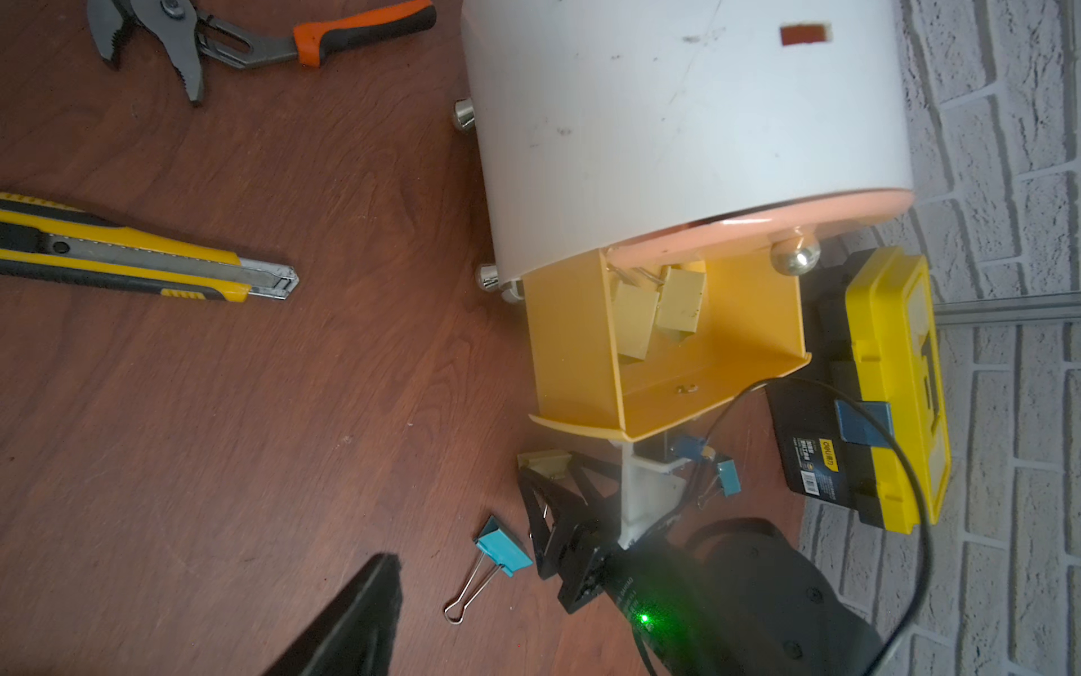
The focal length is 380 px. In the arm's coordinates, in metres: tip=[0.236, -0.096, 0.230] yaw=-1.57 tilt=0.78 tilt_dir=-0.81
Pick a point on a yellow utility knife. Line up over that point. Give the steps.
Yellow utility knife: at (88, 245)
Where the gripper would land: (358, 430)
Offset right in the image ≈ -0.130 m
Offset up in the image ≈ 0.103 m
Image right, in the arm's axes = (cos(yaw), sin(yaw)) = (cos(-1.57), sin(-1.57)) = (0.001, -1.000)
Image up, in the arm's axes = (-sin(yaw), cos(yaw)) = (1.000, 0.001)
Move = offset right * image right + offset up * image up = -0.130 * (0.001, -1.000) + 0.103 * (1.000, 0.001) = (0.103, 0.130) m
Target = tip + move = (0.236, -0.096) + (0.103, 0.130) = (0.339, 0.034) m
Length of the move = sqrt(0.103^2 + 0.130^2) = 0.166 m
Lined up before the move (within 0.02 m)? 0.166 >= 0.02, so no
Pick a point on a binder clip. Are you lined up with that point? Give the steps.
Binder clip: at (497, 545)
Where the gripper would land: (358, 430)
Offset right in the image ≈ 0.111 m
Offset up in the image ≈ -0.103 m
Image right, in the arm's axes = (cos(yaw), sin(yaw)) = (cos(-1.57), sin(-1.57)) = (0.001, -1.000)
Image up, in the arm's axes = (-sin(yaw), cos(yaw)) = (1.000, 0.001)
Move = offset right * image right + offset up * image up = 0.111 * (0.001, -1.000) + (-0.103) * (1.000, 0.001) = (-0.103, -0.111) m
Target = tip + move = (0.236, -0.096) + (-0.103, -0.111) = (0.133, -0.207) m
Length of the move = sqrt((-0.103)^2 + (-0.111)^2) = 0.151 m
Lined up (within 0.02 m)? 0.151 >= 0.02, so no
